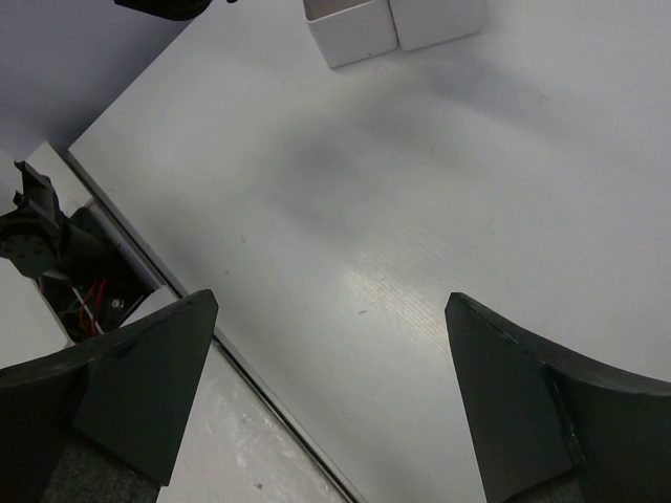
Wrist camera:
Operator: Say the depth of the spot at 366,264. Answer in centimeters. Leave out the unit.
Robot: 39
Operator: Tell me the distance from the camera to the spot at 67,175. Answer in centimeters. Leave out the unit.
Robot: 60
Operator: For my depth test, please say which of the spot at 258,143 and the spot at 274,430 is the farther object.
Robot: spot at 258,143
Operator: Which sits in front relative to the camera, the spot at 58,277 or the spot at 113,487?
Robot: spot at 113,487
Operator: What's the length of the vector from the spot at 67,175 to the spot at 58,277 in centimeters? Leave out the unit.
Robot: 22
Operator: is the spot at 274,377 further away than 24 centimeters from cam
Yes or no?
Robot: Yes
